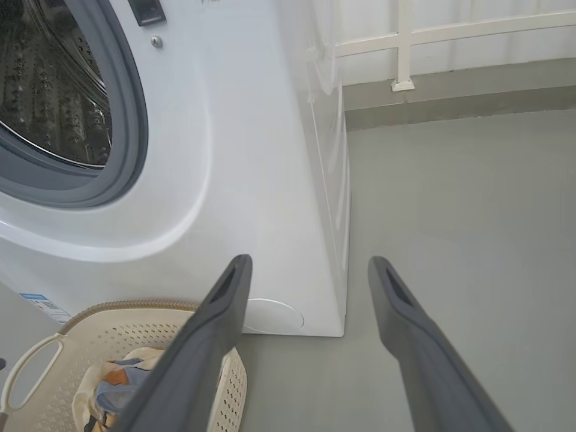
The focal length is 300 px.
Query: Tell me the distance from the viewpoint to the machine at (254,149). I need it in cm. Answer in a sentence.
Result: It's 24.2 cm away.
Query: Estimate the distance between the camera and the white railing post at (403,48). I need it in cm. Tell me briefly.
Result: About 87.8 cm.
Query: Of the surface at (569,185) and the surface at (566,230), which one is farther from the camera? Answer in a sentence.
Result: The surface at (569,185) is further.
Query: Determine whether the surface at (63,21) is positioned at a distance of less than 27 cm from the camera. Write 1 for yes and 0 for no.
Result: 0
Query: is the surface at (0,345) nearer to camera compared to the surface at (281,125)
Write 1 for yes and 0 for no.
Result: 0
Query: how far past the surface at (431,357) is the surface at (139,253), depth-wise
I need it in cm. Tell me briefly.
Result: 31.5 cm farther.
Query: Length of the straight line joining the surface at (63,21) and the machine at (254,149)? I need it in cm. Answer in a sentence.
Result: I'd say 54.7 cm.
